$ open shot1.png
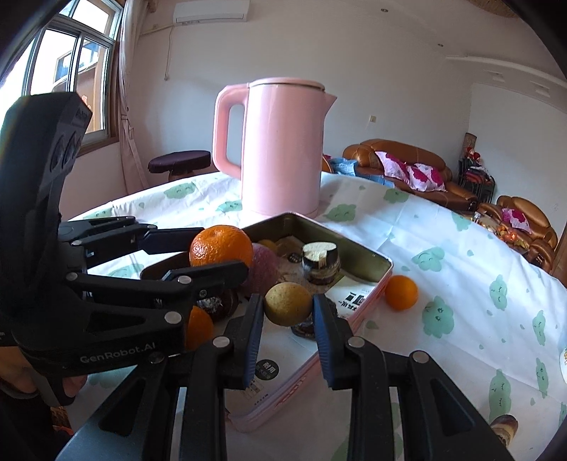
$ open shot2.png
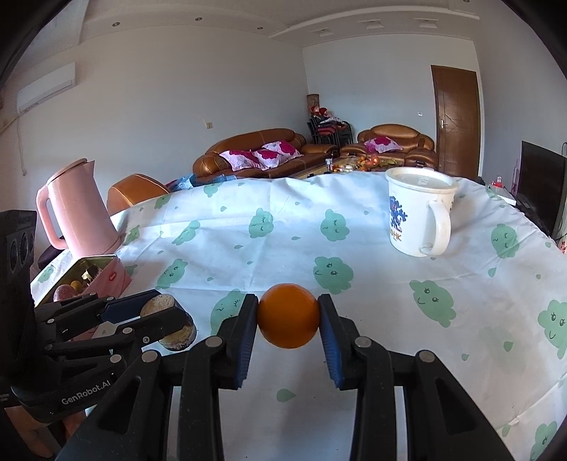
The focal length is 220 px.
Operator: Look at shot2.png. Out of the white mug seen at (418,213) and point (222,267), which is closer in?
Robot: It looks like the white mug seen at (418,213) is nearer.
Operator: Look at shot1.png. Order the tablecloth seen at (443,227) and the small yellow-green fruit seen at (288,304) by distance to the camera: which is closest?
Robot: Pretty sure it's the small yellow-green fruit.
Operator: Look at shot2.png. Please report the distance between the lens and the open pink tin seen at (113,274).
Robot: 9.4 inches or so.
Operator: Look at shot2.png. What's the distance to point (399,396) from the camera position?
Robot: About 4.4 inches from the camera.
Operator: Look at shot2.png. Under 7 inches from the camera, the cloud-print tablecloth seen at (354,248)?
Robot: no
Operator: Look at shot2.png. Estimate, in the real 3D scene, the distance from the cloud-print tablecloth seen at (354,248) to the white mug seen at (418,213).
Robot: Straight line: 3.9 inches.
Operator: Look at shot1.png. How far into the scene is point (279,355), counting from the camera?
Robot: Roughly 6.2 inches from the viewpoint.
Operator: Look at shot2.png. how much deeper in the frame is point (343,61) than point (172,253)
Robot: Around 106.2 inches deeper.
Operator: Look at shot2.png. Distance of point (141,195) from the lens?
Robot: I'd say 45.0 inches.
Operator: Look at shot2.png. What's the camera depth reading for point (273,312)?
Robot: The camera is 4.1 inches from point (273,312).
